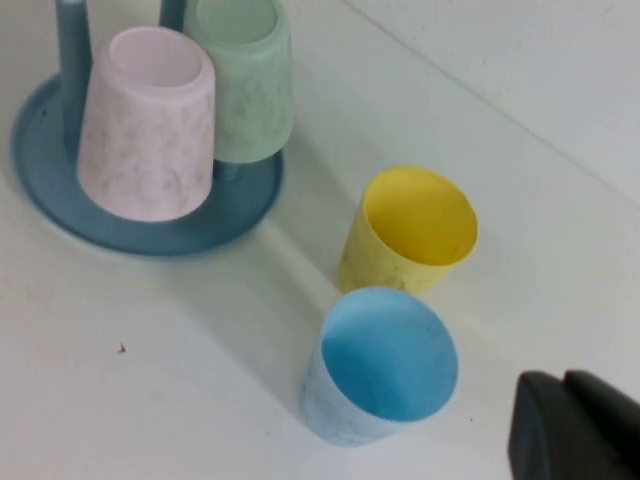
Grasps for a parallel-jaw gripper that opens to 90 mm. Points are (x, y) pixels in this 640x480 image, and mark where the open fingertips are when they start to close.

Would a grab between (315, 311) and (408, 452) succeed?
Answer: Yes

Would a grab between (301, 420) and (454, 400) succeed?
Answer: Yes

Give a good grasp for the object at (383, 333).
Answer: [[316, 311], [437, 430]]

